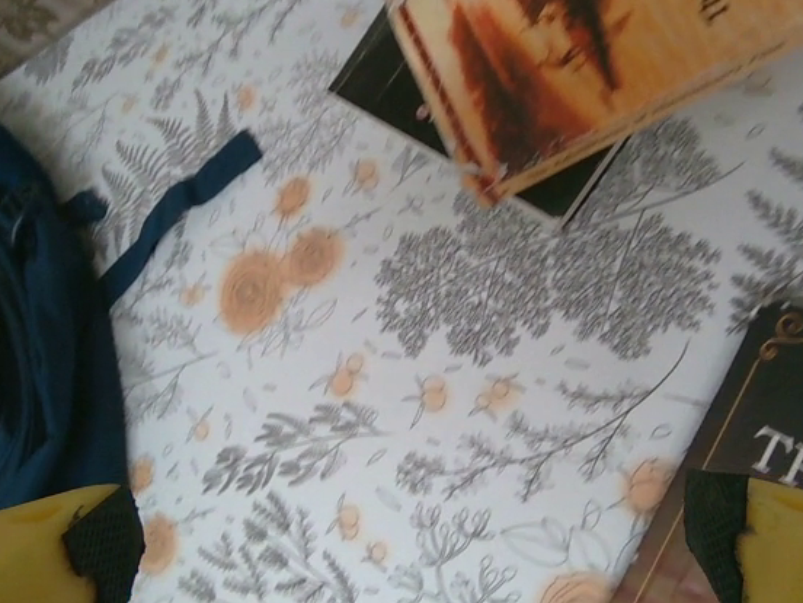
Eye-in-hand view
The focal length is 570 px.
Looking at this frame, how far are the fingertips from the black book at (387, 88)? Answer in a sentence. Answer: The gap from the gripper tips to the black book at (387, 88) is around 23 cm.
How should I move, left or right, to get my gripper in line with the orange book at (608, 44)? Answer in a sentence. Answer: Relative to the end effector, the orange book at (608, 44) falls on the right.
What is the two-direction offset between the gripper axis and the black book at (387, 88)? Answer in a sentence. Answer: Move the gripper 1 cm to the left and 4 cm up.
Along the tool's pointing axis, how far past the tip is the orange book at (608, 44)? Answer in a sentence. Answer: In the gripper's forward direction, the gap from the tips to the orange book at (608, 44) measures 16 cm.
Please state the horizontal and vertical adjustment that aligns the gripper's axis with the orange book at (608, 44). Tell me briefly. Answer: Move 7 cm to the right and 7 cm up.
